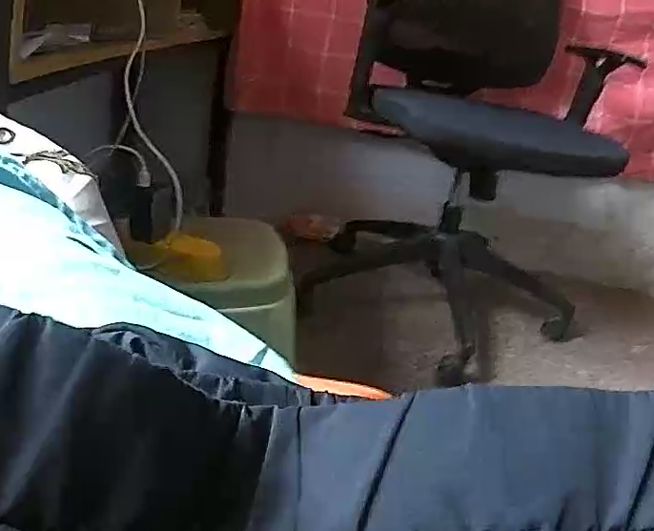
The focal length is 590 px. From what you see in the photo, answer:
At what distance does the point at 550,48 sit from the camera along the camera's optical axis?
128.0 centimetres

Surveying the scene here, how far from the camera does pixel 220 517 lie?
122 mm

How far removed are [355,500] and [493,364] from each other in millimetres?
1146

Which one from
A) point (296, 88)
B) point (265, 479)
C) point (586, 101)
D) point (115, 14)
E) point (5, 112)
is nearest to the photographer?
point (265, 479)

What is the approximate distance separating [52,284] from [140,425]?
4.35 inches

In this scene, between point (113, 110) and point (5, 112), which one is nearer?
point (5, 112)

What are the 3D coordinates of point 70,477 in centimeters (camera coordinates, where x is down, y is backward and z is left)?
(4.1, -11.0, 5.6)

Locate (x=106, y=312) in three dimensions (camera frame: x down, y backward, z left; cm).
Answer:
(1.4, -20.8, 8.3)

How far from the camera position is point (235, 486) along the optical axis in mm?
126

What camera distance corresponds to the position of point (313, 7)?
1.370 meters

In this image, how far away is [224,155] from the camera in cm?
161.6

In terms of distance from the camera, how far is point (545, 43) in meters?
1.276

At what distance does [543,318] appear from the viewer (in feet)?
4.630

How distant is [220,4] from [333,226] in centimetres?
70.6

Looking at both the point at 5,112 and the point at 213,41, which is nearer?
the point at 5,112

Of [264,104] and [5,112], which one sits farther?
[264,104]

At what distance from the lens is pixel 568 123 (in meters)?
1.186

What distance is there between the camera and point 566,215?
159.8 centimetres

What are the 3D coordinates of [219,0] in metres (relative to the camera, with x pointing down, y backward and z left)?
(-0.585, -1.180, 0.246)

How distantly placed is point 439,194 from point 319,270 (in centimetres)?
50.0

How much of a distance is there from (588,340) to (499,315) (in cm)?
23.8

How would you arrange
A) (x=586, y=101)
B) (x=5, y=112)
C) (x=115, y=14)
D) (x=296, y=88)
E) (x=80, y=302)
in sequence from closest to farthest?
(x=80, y=302), (x=5, y=112), (x=115, y=14), (x=586, y=101), (x=296, y=88)

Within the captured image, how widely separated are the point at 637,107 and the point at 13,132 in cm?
151.1
